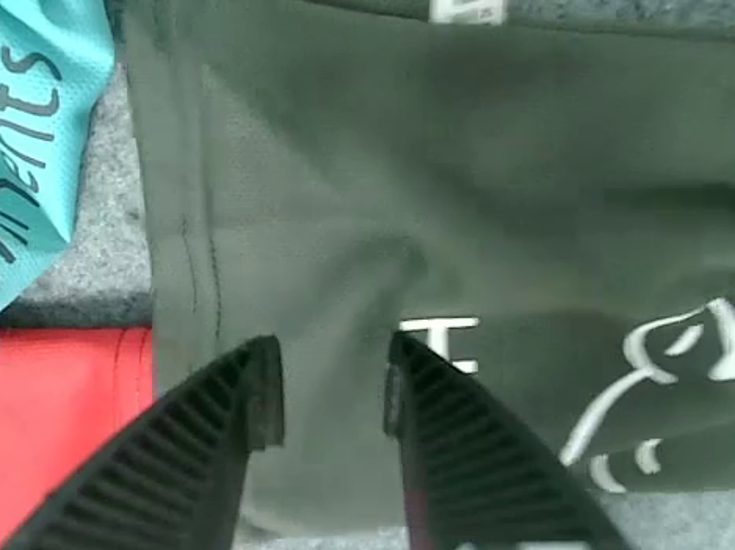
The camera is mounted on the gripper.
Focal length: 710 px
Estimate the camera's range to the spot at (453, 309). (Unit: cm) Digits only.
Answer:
20.9
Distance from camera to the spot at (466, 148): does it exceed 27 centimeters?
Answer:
No
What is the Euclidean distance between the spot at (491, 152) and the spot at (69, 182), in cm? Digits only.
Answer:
10.8
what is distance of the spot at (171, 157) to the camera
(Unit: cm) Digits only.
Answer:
17.9
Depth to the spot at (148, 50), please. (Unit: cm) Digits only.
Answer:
16.8
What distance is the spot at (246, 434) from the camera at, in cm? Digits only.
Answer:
12.1
